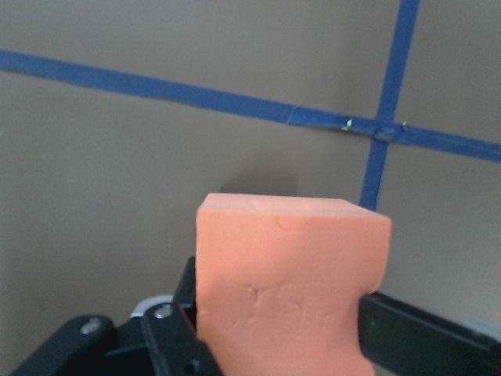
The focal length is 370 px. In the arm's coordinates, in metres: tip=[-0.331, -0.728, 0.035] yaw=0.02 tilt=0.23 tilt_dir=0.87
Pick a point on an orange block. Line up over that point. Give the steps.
Orange block: pixel (287, 265)
Spot straight below the gripper: (283, 275)
Offset right in the picture ≈ -0.006 m
Offset up in the picture ≈ 0.013 m
Picture right, in the arm's axes = (cos(yaw), sin(yaw)) = (cos(0.02), sin(0.02)) = (1.000, 0.020)
Picture up, in the arm's axes = (-sin(yaw), cos(yaw)) = (-0.020, 1.000)
Move = offset right · picture right + offset up · picture up = -0.006 · (1.000, 0.020) + 0.013 · (-0.020, 1.000) = (-0.006, 0.013) m
Target = tip + move = (-0.331, -0.728) + (-0.006, 0.013) = (-0.337, -0.715) m
Length of the move = √((-0.006)² + 0.013²) = 0.014 m
Lined up before moving (within 0.02 m)? 0.014 < 0.02, so yes
